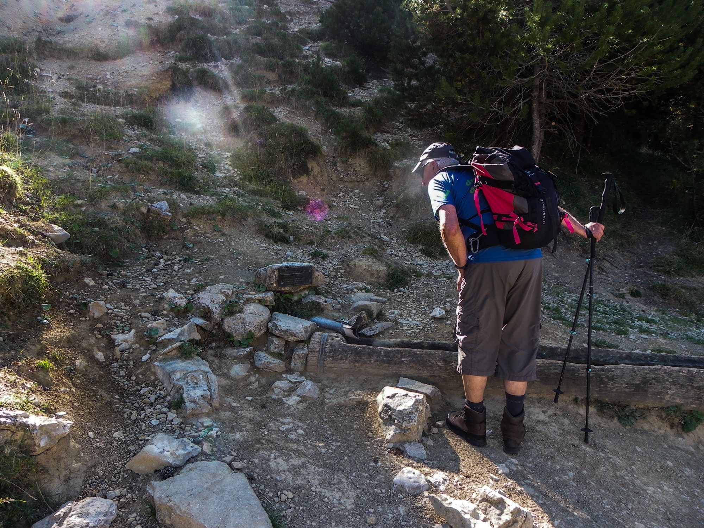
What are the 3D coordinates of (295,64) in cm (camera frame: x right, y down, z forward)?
(-180, -633, 1320)

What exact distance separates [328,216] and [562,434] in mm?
5778

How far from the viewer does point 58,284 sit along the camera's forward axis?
13.1 feet

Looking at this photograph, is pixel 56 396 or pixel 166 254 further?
pixel 166 254

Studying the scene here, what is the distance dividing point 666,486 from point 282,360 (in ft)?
10.6

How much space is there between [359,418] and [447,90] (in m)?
6.75

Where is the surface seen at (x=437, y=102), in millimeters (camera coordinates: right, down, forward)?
(1800, -3389, 8734)

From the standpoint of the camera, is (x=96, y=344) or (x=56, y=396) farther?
(x=96, y=344)

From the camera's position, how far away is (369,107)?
36.8 feet

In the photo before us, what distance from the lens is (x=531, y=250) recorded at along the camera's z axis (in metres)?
2.91

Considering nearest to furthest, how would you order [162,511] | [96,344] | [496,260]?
[162,511] < [496,260] < [96,344]

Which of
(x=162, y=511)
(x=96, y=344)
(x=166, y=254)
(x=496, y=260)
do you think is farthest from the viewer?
(x=166, y=254)

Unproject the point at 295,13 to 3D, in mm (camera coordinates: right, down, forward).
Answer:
(-2539, -11254, 18688)

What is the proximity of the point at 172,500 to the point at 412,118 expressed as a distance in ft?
30.9

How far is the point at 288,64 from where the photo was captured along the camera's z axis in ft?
43.4

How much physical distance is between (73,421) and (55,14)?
19771 millimetres

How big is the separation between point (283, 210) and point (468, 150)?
4.50m

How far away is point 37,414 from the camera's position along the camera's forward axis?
2629 mm

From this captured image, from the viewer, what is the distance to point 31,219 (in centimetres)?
457

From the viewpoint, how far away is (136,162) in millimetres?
6996

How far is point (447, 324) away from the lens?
16.5 feet

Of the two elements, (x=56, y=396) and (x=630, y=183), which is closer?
(x=56, y=396)

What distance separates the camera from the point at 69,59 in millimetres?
12125
